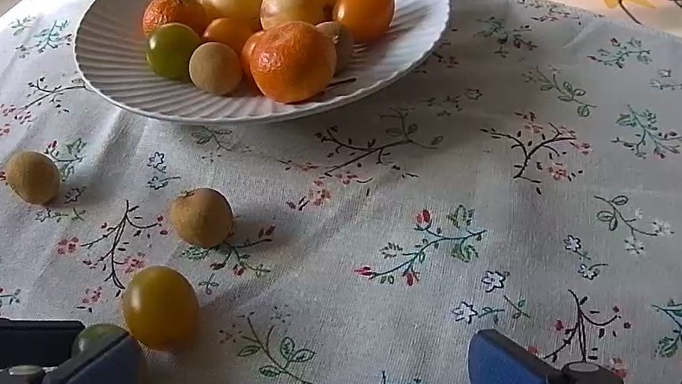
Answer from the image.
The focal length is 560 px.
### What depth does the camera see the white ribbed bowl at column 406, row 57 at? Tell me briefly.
Looks like 0.252 meters.

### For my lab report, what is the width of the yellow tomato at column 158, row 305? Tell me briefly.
About 0.028 meters.

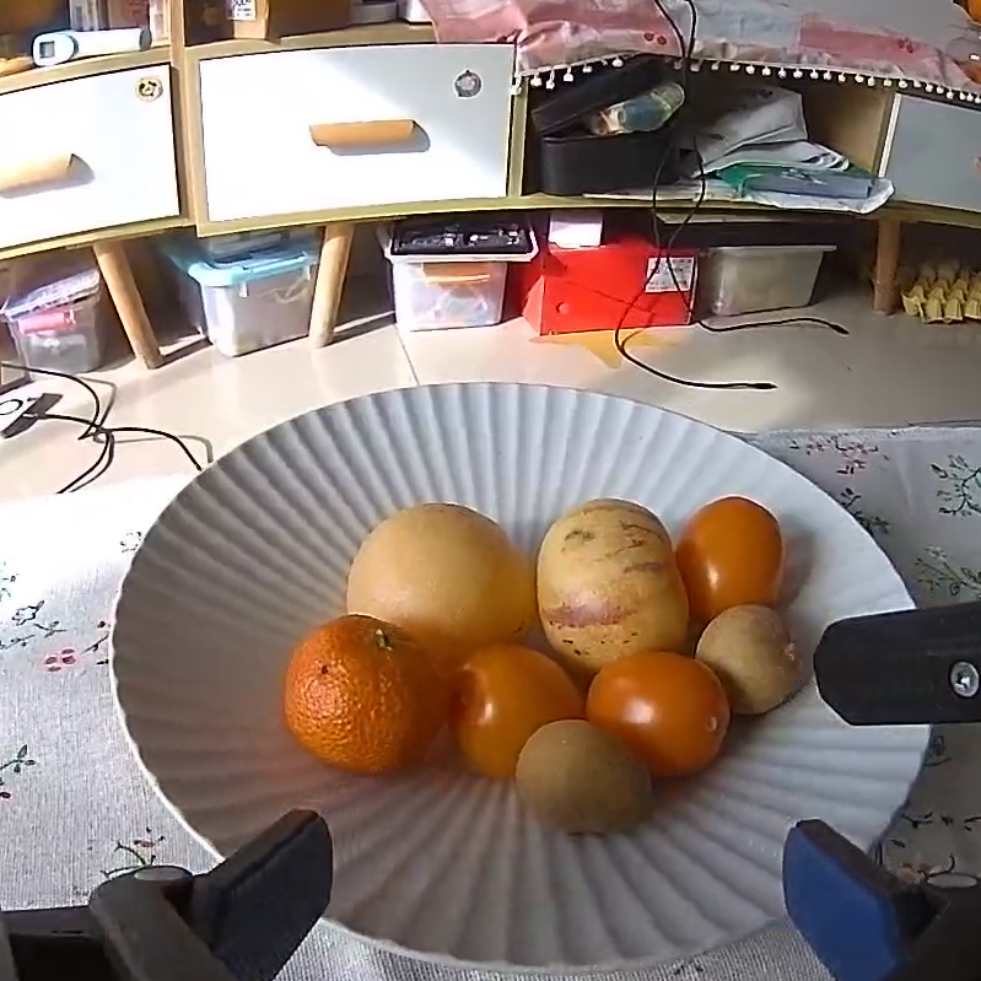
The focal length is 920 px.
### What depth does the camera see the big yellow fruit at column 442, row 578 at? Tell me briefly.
Looks like 0.224 meters.

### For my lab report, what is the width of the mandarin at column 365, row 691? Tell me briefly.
About 0.037 meters.

